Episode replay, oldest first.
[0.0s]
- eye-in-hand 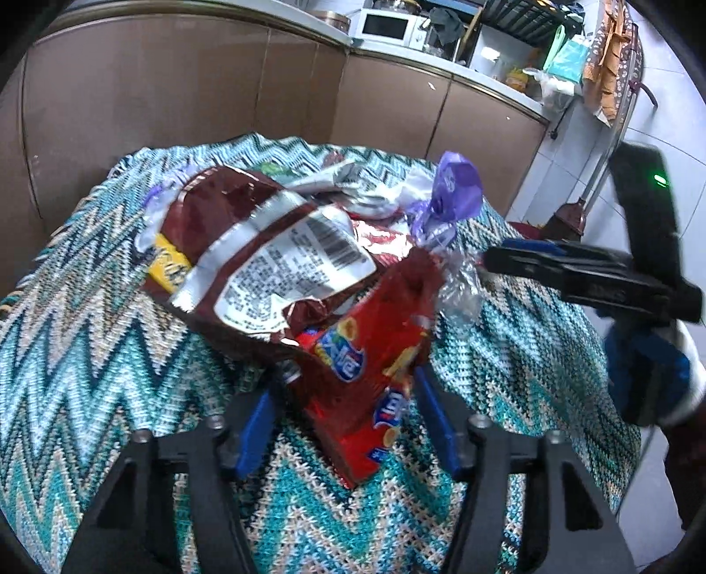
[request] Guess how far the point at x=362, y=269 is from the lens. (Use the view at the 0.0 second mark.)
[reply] 13.4 cm.
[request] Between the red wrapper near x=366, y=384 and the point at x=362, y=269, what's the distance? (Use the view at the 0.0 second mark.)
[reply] 6.4 cm.
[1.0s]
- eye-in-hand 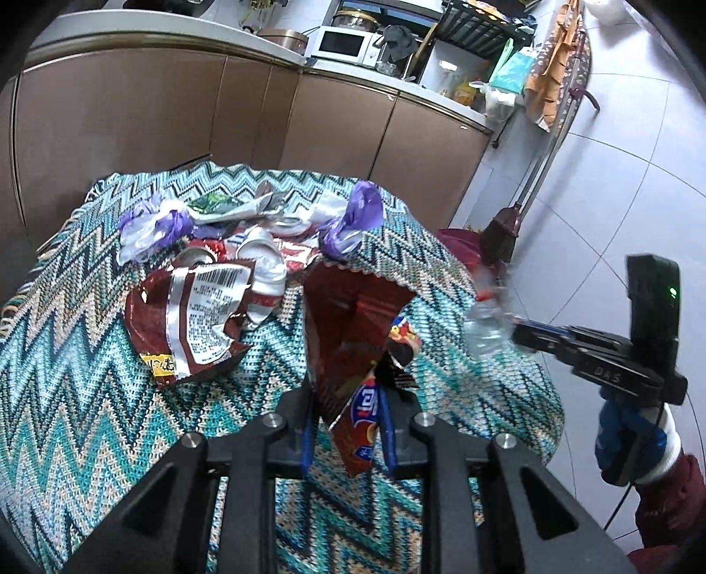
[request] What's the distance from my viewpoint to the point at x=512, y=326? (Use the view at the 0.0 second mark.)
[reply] 19.9 cm.
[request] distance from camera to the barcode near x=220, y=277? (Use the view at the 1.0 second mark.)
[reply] 18.0 cm.
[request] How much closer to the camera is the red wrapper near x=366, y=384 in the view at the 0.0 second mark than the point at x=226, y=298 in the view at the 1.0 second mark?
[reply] 9.7 cm.
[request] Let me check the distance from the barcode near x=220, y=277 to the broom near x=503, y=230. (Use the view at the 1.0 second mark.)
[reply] 83.4 cm.
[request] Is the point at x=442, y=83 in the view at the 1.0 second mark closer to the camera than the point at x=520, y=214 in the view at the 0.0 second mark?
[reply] No.
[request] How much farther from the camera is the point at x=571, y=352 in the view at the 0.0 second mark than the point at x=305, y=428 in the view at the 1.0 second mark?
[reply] 11.6 cm.
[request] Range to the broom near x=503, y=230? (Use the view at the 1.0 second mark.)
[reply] 74.4 cm.
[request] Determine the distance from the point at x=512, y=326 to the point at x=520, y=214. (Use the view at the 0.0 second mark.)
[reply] 103.5 cm.
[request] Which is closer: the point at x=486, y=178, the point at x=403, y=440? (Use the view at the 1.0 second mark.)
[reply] The point at x=403, y=440.
